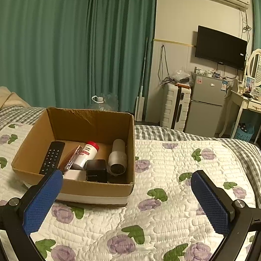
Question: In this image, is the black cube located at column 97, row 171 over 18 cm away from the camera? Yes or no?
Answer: Yes.

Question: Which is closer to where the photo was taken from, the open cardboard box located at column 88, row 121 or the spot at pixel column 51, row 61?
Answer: open cardboard box located at column 88, row 121

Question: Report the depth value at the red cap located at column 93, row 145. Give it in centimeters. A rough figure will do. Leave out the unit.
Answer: 37

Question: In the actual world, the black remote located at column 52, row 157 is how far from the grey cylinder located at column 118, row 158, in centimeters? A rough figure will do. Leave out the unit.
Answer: 16

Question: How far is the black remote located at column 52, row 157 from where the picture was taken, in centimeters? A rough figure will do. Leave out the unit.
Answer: 34

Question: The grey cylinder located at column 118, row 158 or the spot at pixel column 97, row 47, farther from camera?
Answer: spot at pixel column 97, row 47

